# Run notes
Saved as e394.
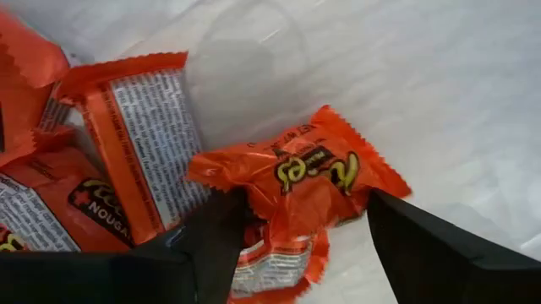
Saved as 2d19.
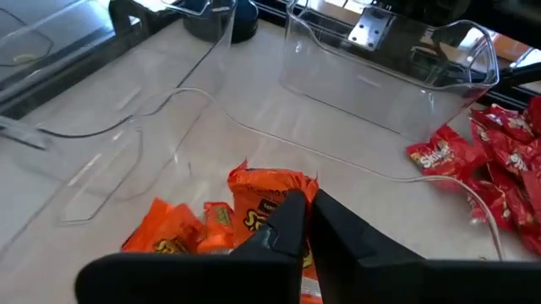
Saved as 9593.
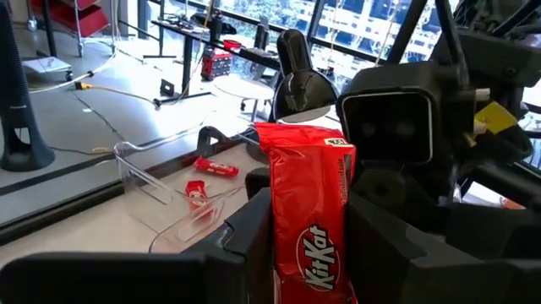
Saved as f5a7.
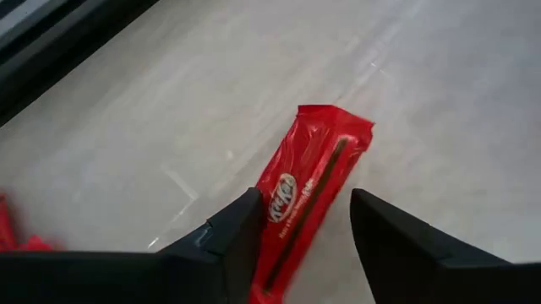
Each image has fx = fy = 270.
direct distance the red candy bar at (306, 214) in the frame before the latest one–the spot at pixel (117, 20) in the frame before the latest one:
500.2 cm
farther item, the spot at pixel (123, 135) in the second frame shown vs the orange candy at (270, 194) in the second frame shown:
The spot at pixel (123, 135) in the second frame shown
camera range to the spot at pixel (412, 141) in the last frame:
12.8 cm
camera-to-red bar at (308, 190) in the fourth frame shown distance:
10.2 cm
